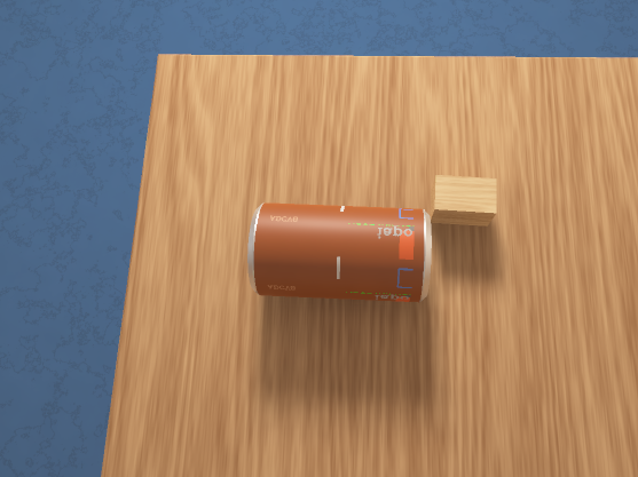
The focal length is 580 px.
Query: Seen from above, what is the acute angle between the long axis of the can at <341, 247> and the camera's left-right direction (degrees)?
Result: 4
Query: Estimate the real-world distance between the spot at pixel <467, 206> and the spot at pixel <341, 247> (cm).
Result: 10.3
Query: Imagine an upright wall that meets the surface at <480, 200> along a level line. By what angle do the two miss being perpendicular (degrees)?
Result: 0
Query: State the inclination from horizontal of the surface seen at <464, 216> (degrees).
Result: 89
